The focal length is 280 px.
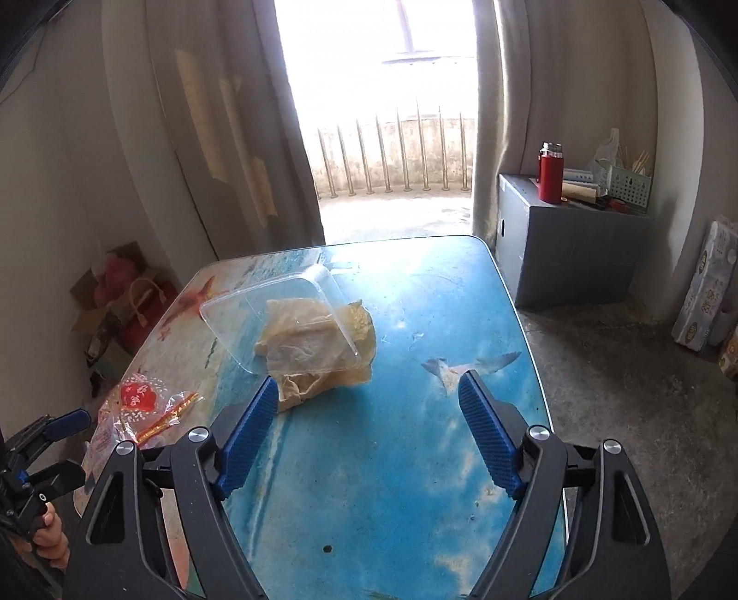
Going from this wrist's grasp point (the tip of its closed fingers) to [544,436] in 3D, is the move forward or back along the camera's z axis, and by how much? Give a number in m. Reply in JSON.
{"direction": "back", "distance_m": 0.065}

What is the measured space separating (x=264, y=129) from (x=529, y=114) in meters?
0.978

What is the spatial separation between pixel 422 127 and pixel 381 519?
6.967ft

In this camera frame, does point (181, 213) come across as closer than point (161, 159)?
No

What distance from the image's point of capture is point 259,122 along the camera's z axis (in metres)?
0.840

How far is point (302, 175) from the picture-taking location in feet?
3.090

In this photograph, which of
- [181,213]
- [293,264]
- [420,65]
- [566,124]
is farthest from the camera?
[420,65]

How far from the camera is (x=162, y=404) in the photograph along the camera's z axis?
26.0 cm

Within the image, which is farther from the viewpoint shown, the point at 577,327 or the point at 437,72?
the point at 437,72

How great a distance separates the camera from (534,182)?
0.848 m

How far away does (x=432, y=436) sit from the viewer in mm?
227

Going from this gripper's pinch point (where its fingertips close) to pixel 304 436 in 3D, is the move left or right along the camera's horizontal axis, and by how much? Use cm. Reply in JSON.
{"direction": "left", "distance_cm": 5.9}

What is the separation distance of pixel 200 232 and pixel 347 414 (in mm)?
1297

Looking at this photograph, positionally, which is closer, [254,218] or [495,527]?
[495,527]

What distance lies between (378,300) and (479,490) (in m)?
0.264

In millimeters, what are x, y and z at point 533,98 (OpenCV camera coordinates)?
(595, -735, 673)

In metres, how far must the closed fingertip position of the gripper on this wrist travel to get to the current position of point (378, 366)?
0.170

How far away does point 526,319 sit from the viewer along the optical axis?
0.901 meters

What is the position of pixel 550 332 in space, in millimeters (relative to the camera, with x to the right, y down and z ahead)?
(643, 93, 833)

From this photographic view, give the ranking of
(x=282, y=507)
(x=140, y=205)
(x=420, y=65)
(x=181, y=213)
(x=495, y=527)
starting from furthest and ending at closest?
(x=420, y=65), (x=181, y=213), (x=140, y=205), (x=282, y=507), (x=495, y=527)

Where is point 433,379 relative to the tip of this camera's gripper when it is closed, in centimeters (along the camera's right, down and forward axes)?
(6.7, 3.8, 14.4)

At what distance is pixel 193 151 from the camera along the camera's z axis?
37.79 inches

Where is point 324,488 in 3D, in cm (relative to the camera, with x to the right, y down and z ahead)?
(-3.5, 15.6, 20.4)

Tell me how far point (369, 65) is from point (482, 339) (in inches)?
80.32

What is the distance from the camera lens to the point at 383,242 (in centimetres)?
49.9

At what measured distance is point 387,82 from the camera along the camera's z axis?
1512 millimetres

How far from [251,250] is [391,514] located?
1273 millimetres
